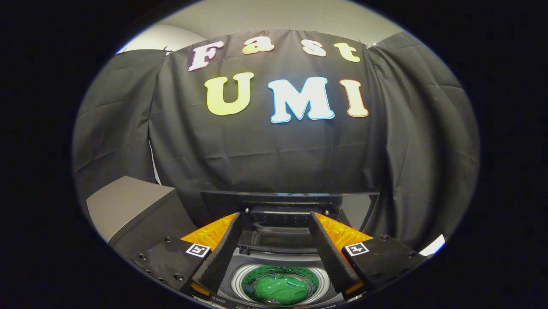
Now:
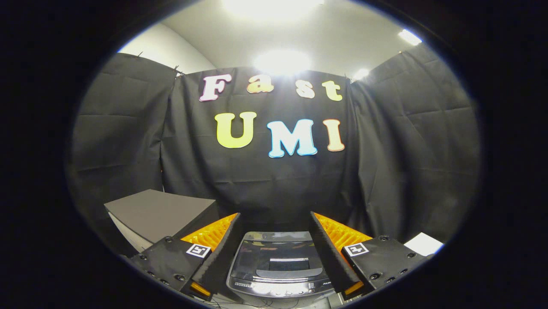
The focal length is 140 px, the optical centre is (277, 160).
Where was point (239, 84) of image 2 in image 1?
[233, 48]
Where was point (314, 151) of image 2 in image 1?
[330, 114]
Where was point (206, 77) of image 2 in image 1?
[196, 48]
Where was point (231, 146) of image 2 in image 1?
[224, 112]
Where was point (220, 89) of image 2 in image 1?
[210, 56]
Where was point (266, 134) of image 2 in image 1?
[266, 95]
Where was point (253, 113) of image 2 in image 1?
[250, 73]
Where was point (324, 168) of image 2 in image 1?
[343, 138]
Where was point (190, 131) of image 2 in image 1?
[179, 103]
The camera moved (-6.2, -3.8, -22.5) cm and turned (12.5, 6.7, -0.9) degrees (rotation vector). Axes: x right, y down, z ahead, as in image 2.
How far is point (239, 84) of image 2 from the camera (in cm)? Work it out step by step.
Same point in image 1: (233, 48)
Lens distortion: too large to triangulate
Depth by eye ≈ 102.6 cm
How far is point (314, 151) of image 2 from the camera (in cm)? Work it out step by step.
Same point in image 1: (330, 114)
Lens distortion: too large to triangulate
Depth by eye ≈ 102.7 cm
